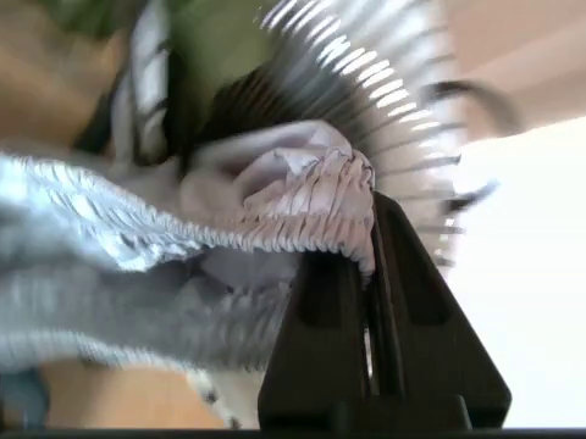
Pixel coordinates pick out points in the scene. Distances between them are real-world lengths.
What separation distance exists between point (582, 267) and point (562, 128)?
265 millimetres

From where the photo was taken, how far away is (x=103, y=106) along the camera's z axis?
2.070 feet

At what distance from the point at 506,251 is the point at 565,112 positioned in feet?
0.930

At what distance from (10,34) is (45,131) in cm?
13.4

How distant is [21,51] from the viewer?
1.921ft

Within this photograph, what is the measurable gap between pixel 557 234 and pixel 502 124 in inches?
10.59

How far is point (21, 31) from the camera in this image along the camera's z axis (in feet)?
1.918

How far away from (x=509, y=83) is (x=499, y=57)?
0.174 feet

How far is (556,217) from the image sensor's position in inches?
26.68

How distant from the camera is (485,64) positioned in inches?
30.03

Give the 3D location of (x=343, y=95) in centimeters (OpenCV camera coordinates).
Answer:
(6.3, -15.2, 48.6)

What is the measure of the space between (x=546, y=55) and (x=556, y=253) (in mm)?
360

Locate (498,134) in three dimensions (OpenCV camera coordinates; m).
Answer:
(0.434, -0.179, 0.801)

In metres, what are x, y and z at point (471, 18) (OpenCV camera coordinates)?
(0.331, -0.372, 0.705)

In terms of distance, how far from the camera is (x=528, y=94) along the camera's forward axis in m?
0.727

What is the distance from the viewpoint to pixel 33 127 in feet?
1.954

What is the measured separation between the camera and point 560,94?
684mm

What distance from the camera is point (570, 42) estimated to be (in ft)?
2.144
